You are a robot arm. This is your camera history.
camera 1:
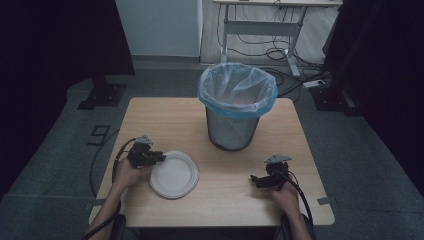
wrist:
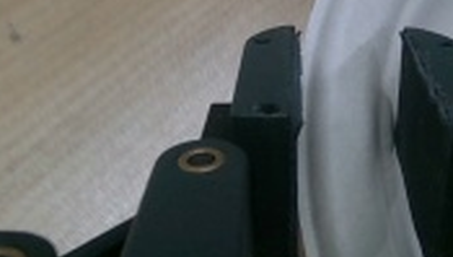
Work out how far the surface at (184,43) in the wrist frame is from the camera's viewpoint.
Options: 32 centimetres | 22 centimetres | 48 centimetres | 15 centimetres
15 centimetres
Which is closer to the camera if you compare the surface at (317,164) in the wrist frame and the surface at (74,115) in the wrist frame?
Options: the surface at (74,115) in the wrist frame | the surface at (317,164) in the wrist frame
the surface at (317,164) in the wrist frame
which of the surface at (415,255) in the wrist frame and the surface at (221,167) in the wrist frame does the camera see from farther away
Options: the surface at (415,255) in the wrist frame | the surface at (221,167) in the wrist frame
the surface at (415,255) in the wrist frame
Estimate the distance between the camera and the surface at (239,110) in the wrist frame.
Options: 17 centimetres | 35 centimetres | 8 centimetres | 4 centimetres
8 centimetres
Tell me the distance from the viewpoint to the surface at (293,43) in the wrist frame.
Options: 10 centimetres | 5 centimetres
10 centimetres
